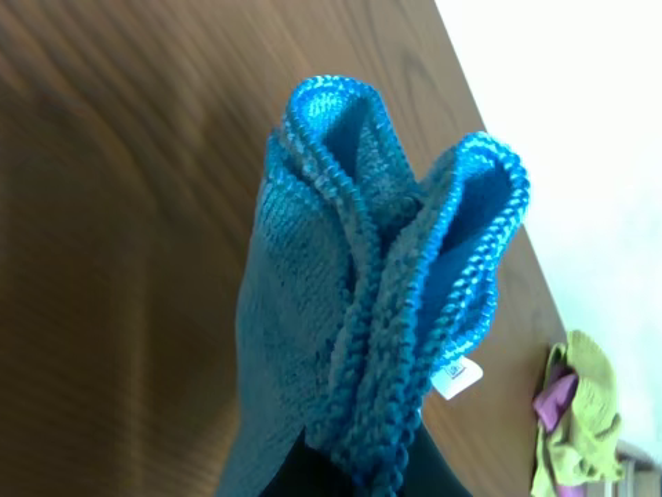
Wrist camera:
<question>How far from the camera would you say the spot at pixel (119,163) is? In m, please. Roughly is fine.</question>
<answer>About 0.19 m</answer>
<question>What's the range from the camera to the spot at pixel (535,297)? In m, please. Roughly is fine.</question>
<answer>About 0.66 m</answer>
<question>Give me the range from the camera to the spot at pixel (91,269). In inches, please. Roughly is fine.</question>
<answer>About 7 in</answer>
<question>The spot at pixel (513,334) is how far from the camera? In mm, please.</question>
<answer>About 572 mm</answer>
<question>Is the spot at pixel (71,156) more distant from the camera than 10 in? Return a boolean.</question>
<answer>False</answer>
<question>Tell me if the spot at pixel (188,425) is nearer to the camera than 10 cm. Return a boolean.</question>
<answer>False</answer>
